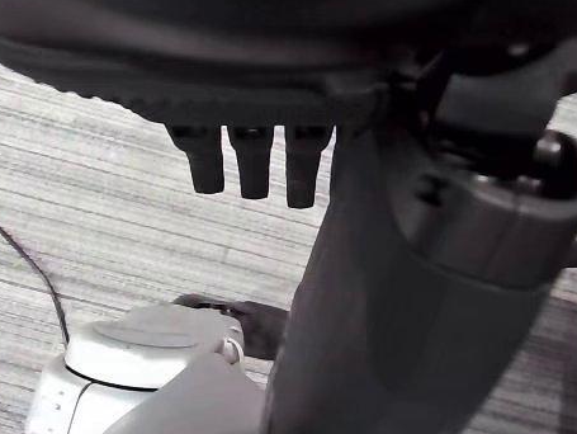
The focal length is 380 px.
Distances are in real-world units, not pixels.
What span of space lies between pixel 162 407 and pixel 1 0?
0.177m

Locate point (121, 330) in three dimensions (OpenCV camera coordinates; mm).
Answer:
(-116, 79, 269)

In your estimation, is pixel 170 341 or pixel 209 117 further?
pixel 170 341

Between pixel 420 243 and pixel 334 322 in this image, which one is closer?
pixel 420 243

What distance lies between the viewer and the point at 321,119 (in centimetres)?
7.1

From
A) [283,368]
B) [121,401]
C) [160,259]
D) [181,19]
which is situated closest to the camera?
[181,19]

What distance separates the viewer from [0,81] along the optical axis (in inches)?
24.74

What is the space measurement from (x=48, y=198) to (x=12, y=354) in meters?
0.232

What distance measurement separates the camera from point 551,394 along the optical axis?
62.4 cm

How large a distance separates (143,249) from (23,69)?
0.580 meters

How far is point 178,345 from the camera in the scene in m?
0.259

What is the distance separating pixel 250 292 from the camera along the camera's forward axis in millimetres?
607

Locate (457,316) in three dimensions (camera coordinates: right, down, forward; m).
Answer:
(0.027, 0.016, 0.061)

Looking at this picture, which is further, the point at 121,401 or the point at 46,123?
the point at 46,123

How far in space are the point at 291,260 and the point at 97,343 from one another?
397mm

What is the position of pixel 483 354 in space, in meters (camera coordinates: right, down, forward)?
(0.032, 0.022, 0.064)

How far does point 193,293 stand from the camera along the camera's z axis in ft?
1.958

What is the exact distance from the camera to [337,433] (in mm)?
94

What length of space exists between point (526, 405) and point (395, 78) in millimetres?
735

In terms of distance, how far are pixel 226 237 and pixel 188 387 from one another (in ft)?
1.396

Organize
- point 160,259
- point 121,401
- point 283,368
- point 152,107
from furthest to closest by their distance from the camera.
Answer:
1. point 160,259
2. point 121,401
3. point 283,368
4. point 152,107

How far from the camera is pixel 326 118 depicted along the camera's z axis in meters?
0.070

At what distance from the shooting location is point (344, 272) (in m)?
0.080
